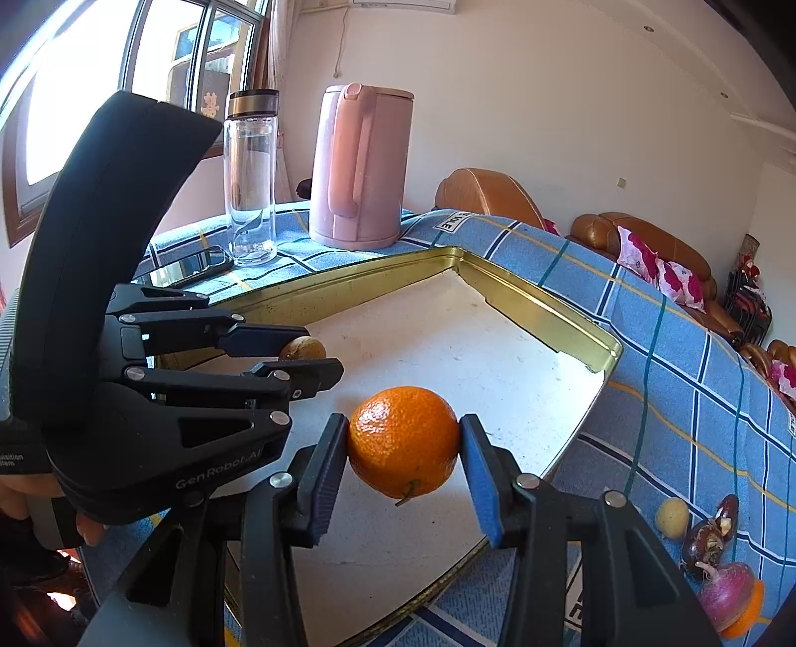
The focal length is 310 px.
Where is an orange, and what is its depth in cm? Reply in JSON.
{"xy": [402, 432], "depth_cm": 9.8}
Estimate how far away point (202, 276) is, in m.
0.296
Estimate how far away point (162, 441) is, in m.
0.060
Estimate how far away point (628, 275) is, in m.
0.308
